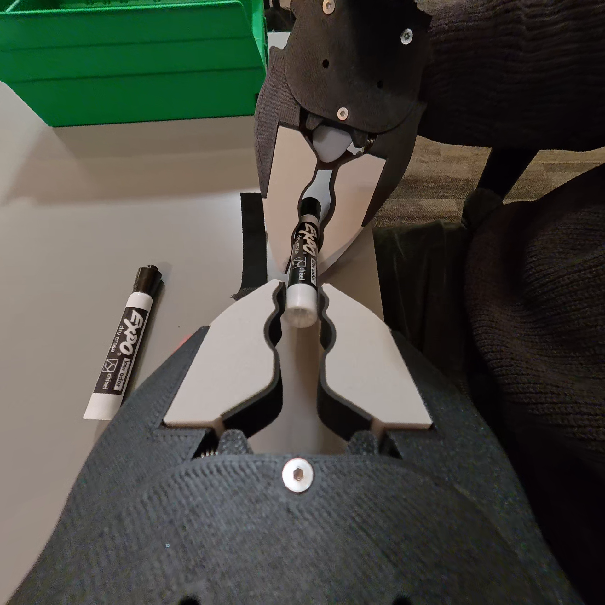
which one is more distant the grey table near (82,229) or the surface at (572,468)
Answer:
It would be the grey table near (82,229).
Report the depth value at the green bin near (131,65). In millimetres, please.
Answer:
Estimated at 269 millimetres.
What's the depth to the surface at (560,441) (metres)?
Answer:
The camera is 0.154 metres from the surface at (560,441).
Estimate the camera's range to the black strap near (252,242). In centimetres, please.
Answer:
Estimated at 23.9 centimetres.
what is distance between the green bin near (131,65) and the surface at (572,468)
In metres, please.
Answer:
The distance is about 0.510 metres.
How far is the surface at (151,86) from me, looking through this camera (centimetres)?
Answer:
That's 29.0 centimetres.
